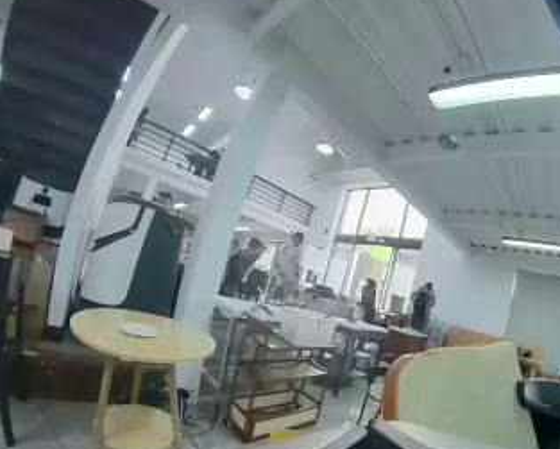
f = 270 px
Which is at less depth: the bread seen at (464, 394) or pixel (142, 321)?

the bread seen at (464, 394)

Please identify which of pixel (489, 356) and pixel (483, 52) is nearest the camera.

pixel (489, 356)

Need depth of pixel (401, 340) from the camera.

9.7 feet

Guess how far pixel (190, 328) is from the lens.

4.2 feet

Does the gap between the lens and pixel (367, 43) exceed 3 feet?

yes

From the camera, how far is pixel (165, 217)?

7.0 feet

